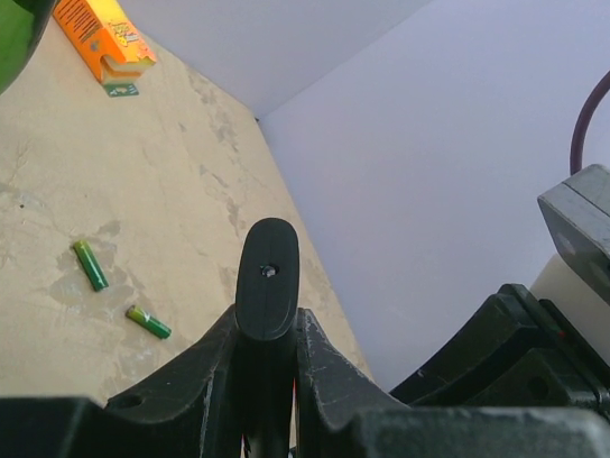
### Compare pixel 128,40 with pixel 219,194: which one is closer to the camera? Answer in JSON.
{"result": "pixel 128,40"}

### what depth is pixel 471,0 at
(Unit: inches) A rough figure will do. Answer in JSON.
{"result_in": 34}

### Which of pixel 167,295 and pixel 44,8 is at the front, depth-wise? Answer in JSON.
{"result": "pixel 44,8"}

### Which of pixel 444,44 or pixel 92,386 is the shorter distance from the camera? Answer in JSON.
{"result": "pixel 92,386"}

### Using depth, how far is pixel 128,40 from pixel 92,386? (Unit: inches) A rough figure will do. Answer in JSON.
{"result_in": 15}

